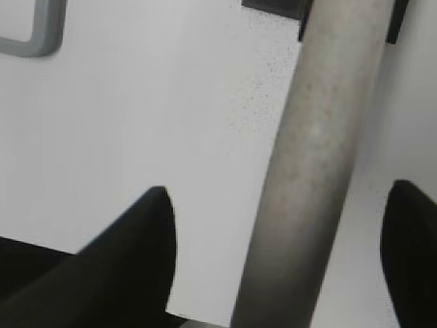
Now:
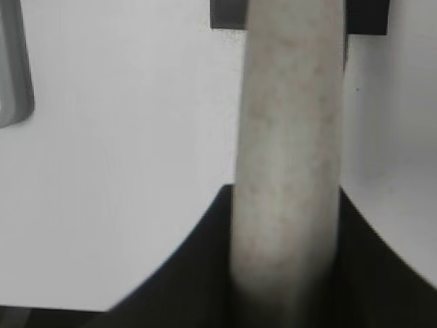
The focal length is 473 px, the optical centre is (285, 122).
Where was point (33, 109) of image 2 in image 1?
[59, 46]
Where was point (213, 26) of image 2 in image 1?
[244, 4]
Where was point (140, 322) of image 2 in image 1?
on the gripper
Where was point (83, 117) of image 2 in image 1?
[105, 63]
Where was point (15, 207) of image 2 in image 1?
[18, 136]
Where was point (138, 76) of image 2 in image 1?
[165, 36]
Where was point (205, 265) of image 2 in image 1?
on the gripper
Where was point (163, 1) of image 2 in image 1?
out of view
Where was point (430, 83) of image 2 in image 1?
[424, 96]
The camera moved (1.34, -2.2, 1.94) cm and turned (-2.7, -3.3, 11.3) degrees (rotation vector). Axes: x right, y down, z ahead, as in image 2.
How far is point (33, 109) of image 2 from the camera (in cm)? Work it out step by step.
In image 1: (59, 46)
Lens distortion: small
Corrected for the turn = (59, 46) rotated by (2.7, 3.3, -11.3) degrees = (78, 68)
Shift in x = 78 − 33 = 45 px
Pixels from centre = 78 − 285 = -207 px
Depth = (focal length × move right − pixels from centre × move ahead) / shift = (473 × 1.34 − (-207) × 1.94) / 45 = (633.82 − (-401.58)) / 45 = 1035.4 / 45 = 23.0 cm
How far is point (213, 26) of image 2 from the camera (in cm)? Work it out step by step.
In image 1: (244, 4)
Lens distortion: small
Corrected for the turn = (244, 4) rotated by (2.7, 3.3, -11.3) degrees = (246, -11)
Shift in y = -11 − 26 = -37 px
Pixels from centre = -11 − 122 = -133 px
Depth = (focal length × move down − pixels from centre × move ahead) / shift = (473 × (-2.2) − (-133) × 1.94) / (-37) = (-1040.6 − (-258.02)) / (-37) = -782.58 / (-37) = 21.2 cm
